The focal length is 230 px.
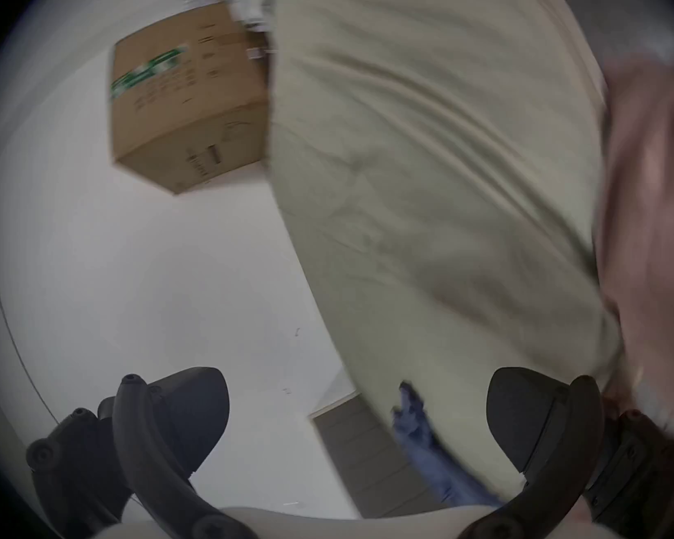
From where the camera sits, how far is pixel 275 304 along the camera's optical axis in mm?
1234

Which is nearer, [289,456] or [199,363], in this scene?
[199,363]

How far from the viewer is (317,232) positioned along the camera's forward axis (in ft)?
1.73

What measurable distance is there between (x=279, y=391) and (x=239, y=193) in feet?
3.85

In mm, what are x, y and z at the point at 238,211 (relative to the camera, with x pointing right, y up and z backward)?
(-506, 288, -1095)

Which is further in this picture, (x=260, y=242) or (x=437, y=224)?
(x=260, y=242)

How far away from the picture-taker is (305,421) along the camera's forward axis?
1.41 metres

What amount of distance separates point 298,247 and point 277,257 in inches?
17.42

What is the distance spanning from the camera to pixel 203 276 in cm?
107.1

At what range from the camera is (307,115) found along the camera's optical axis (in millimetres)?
322

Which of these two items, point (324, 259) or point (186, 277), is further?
point (186, 277)

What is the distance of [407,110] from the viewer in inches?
6.47

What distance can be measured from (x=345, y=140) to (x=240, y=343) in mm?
1217

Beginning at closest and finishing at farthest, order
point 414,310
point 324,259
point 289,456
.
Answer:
point 414,310, point 324,259, point 289,456

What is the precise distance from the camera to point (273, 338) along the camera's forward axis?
1.25m

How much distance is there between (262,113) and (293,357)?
1.23 m

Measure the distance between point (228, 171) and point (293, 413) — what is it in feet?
4.98

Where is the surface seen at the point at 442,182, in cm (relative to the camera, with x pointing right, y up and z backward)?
(8.8, 7.4, -17.3)

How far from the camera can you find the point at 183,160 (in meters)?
0.68

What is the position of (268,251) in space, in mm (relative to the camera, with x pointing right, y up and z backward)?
(-361, 92, -1182)

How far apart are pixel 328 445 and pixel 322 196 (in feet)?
4.17

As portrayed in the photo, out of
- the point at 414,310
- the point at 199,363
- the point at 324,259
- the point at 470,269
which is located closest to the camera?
the point at 470,269

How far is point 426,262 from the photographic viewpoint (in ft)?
0.77
